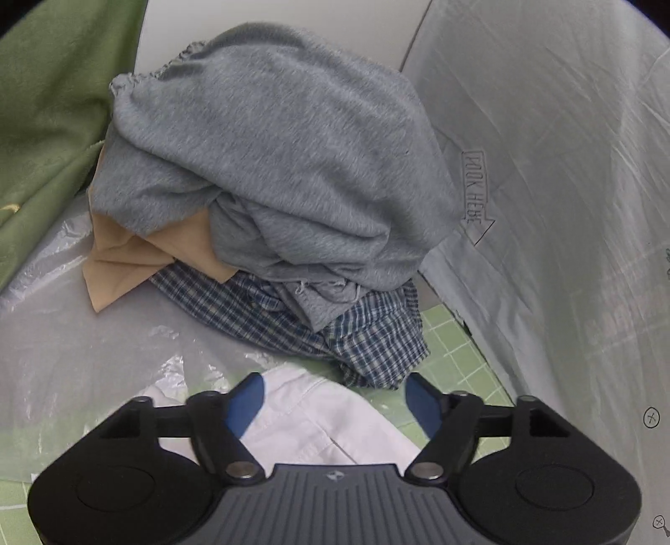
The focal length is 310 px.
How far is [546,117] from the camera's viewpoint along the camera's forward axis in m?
0.263

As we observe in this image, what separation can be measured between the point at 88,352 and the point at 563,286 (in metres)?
0.505

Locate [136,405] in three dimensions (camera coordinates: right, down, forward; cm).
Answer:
(-6.3, 3.2, 8.2)

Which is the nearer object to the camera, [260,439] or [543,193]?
[260,439]

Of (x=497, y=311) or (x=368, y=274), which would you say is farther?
(x=497, y=311)

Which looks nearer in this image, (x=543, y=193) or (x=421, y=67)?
(x=543, y=193)

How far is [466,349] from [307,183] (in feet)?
0.984

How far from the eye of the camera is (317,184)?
0.654 feet

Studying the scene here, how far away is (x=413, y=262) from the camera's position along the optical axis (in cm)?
30.0

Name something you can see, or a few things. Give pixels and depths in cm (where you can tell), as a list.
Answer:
- white garment (318, 424)
- soft grey knit garment (276, 167): 18.6 cm
- tan cloth (125, 260): 23.9 cm
- blue checked shirt (369, 340): 27.4 cm

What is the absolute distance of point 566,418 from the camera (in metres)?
0.315

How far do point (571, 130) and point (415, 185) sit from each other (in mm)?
230

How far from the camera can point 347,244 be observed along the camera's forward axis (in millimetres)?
228

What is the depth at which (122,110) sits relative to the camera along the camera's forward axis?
0.163m

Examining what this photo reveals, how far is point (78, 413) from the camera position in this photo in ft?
0.576

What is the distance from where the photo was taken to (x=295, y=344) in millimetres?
265

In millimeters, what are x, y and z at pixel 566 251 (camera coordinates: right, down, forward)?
(277, -65, 296)

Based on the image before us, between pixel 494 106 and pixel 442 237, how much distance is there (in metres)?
0.227
